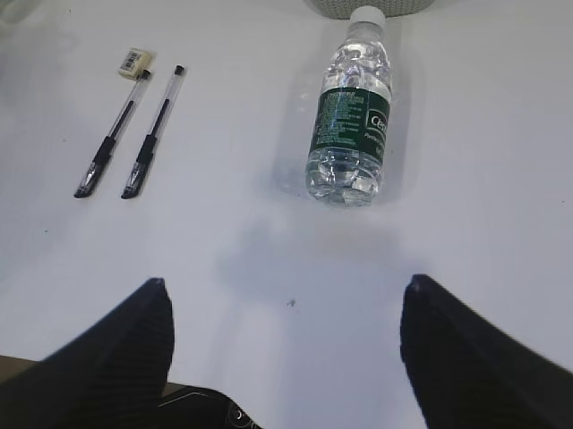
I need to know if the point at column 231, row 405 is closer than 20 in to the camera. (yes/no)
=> yes
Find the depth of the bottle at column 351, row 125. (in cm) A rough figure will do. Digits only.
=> 34
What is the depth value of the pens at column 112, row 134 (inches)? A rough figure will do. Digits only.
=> 18
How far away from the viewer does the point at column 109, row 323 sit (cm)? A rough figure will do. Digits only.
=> 9
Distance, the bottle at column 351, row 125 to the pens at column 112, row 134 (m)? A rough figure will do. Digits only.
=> 0.25
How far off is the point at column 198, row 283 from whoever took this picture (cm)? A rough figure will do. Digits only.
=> 38
